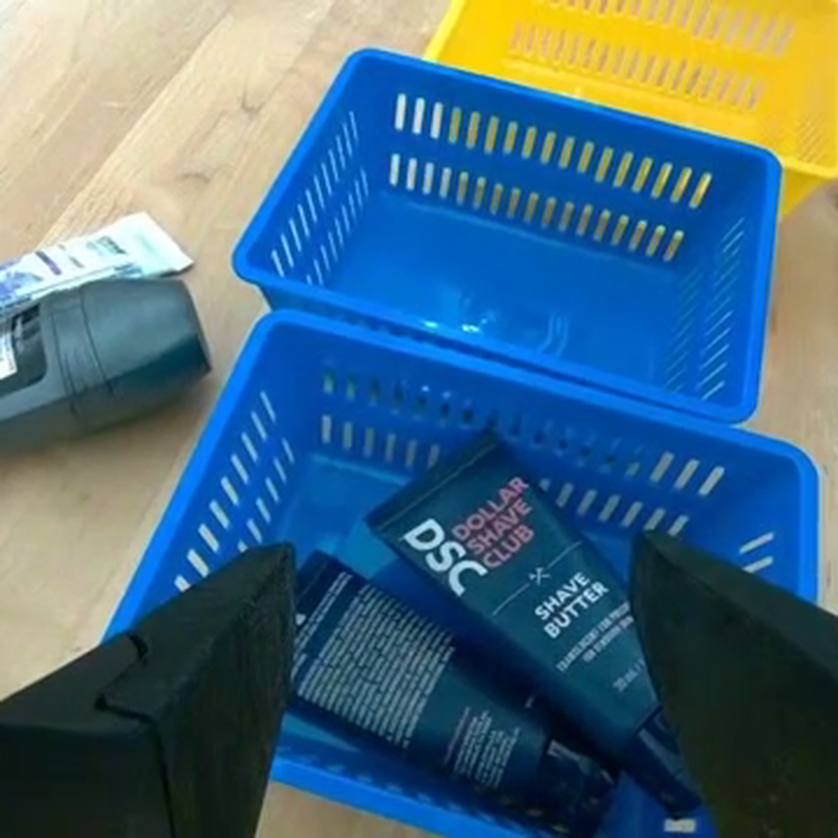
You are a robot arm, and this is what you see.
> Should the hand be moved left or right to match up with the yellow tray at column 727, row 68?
right
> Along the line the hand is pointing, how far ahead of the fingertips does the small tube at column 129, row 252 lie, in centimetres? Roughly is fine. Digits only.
19
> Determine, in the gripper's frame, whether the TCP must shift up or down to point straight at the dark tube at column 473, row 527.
down
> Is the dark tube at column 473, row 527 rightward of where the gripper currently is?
yep
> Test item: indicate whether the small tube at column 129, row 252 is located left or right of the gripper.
left
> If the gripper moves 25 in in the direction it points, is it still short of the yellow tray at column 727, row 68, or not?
nope
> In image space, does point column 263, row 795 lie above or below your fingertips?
below
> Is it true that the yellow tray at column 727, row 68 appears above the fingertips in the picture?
yep
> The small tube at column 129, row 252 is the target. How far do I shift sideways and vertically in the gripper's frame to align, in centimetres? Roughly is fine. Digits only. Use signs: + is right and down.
(-11, -2)
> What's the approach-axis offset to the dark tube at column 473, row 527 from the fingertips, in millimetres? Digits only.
81
